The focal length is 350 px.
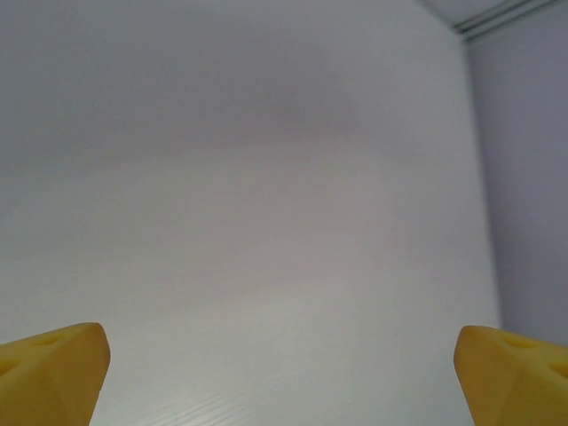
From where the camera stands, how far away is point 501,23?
66.0 cm

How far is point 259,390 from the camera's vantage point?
0.885 ft

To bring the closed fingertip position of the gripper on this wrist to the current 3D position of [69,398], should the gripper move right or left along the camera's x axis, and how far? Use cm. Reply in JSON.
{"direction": "left", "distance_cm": 5.0}

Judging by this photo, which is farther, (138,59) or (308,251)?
(308,251)

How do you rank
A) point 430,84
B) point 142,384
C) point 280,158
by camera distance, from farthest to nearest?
point 430,84
point 280,158
point 142,384

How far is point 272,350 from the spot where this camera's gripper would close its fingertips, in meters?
0.206

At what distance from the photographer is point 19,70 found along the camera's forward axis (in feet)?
0.631

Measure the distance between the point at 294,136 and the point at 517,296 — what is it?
571 millimetres

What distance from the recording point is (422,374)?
0.433 metres

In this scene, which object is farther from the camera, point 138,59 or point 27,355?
point 138,59

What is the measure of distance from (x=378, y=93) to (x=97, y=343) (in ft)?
1.442

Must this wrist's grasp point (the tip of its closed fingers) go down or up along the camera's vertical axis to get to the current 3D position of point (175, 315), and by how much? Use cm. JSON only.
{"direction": "down", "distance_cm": 3.4}

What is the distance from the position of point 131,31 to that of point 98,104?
62mm

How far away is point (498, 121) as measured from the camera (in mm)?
669

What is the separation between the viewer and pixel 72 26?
21.3 cm

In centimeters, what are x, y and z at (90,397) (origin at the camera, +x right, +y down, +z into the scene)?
(-4.8, 4.6, 8.7)

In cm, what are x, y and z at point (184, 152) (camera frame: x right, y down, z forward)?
(-7.1, -4.4, 25.4)

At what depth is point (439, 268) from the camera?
50.0 centimetres

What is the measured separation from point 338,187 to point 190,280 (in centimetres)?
19.1

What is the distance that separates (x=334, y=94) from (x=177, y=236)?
243 mm

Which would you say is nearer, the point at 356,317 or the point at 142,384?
the point at 142,384

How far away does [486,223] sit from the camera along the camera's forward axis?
676 millimetres

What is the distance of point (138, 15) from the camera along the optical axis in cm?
24.3

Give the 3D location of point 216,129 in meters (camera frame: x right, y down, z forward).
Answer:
(-0.051, -0.066, 0.275)

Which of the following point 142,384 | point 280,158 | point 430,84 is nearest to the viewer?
point 142,384

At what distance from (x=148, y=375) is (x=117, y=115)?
167 mm

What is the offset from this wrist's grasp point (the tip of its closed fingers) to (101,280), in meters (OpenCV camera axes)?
(-0.109, 0.005, 0.114)
